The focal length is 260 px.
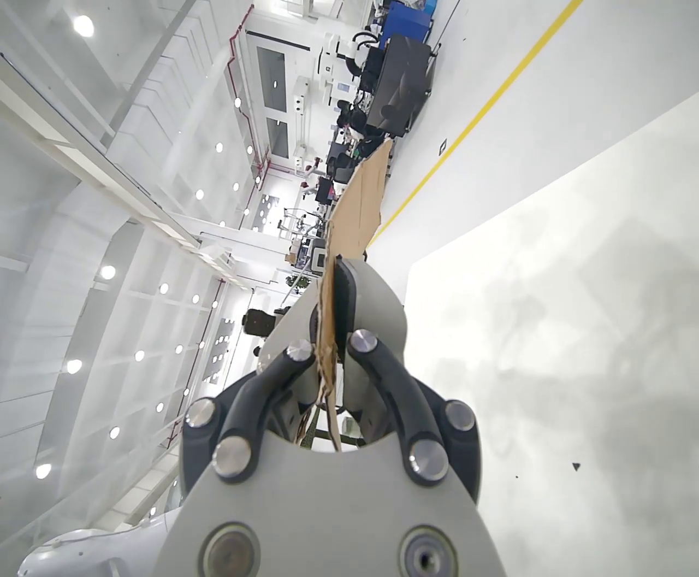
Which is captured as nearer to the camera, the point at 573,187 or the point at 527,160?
the point at 573,187

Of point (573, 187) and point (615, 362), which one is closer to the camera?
point (615, 362)

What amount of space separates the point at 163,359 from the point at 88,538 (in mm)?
6255

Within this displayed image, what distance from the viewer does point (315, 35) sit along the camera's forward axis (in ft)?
16.101

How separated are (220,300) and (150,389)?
2607mm

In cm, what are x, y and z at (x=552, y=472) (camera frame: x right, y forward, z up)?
(22.0, 24.5, -20.0)

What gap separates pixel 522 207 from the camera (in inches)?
14.72

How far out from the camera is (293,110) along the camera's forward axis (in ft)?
21.016

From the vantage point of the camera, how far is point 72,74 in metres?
2.786

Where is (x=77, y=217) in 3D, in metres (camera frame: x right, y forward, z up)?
(-3.556, 3.325, 0.841)

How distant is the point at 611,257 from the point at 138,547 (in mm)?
679

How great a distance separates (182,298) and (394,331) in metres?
6.760

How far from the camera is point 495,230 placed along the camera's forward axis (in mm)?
428

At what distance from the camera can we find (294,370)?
0.080 m

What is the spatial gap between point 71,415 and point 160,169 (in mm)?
4013

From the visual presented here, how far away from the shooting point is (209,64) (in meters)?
4.591

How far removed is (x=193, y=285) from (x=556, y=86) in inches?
268.25

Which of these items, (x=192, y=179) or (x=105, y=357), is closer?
(x=105, y=357)

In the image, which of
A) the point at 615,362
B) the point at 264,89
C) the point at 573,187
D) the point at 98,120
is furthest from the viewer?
the point at 264,89

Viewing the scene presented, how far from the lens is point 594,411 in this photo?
22.3cm

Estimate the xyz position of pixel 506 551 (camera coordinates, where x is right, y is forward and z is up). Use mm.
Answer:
(190, 264, -310)

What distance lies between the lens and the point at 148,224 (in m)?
4.241

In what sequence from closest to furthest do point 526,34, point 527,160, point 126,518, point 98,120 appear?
point 527,160 < point 526,34 < point 98,120 < point 126,518
